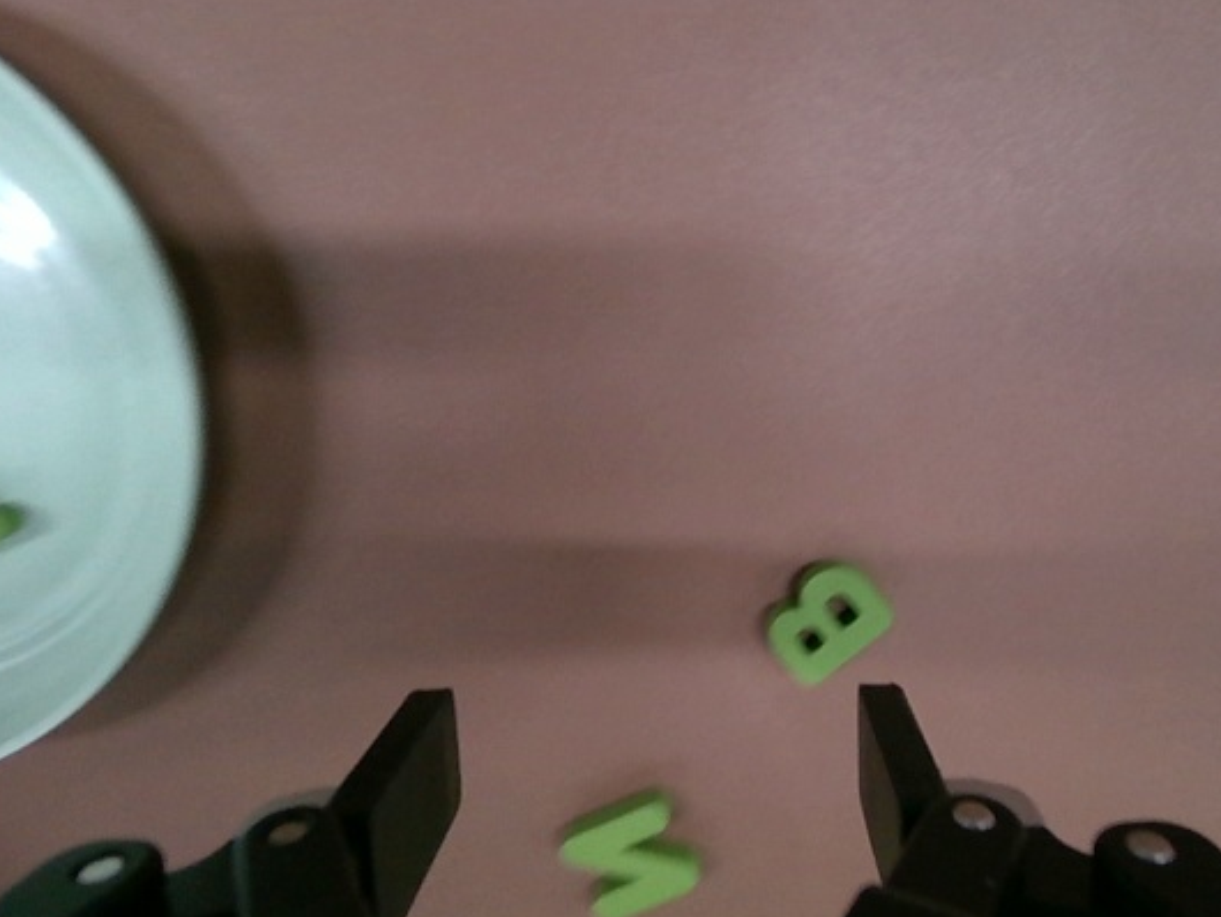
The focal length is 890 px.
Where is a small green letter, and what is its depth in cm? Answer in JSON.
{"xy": [837, 616], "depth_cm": 24.3}
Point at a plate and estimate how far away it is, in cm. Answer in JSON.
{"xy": [90, 434], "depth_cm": 22.8}
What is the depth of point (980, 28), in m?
0.222
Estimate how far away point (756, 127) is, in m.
0.225
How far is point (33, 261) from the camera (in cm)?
22.1
